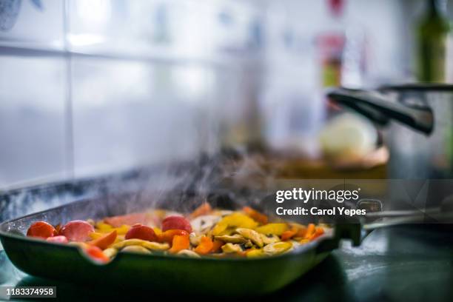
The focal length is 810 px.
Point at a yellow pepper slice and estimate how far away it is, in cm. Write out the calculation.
Pixel: (234, 223)
Endpoints: (212, 229), (252, 219)
Span in pixels = √((252 − 212)² + (229 − 219)²) = 41 px
Actual span ≈ 3.6 cm
Depth = focal length × actual span / span in pixels = 810 × 3.6 / 41 = 71.1 cm
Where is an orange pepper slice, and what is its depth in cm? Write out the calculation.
Pixel: (170, 235)
Endpoints: (159, 238), (186, 232)
Span in pixels = √((186 − 159)² + (238 − 232)²) = 28 px
Actual span ≈ 2.3 cm
Depth = focal length × actual span / span in pixels = 810 × 2.3 / 28 = 66.5 cm
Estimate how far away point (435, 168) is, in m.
0.861
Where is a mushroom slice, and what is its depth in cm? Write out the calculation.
Pixel: (141, 243)
Endpoints: (112, 245), (169, 246)
Span in pixels = √((169 − 112)² + (246 − 245)²) = 57 px
Actual span ≈ 4.5 cm
Depth = focal length × actual span / span in pixels = 810 × 4.5 / 57 = 63.9 cm
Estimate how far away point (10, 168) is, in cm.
87.7
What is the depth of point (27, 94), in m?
0.900
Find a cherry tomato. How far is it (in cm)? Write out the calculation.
Pixel: (77, 230)
Endpoints: (60, 231), (93, 230)
Span in pixels = √((93 − 60)² + (231 − 230)²) = 33 px
Actual span ≈ 2.8 cm
Depth = focal length × actual span / span in pixels = 810 × 2.8 / 33 = 68.7 cm
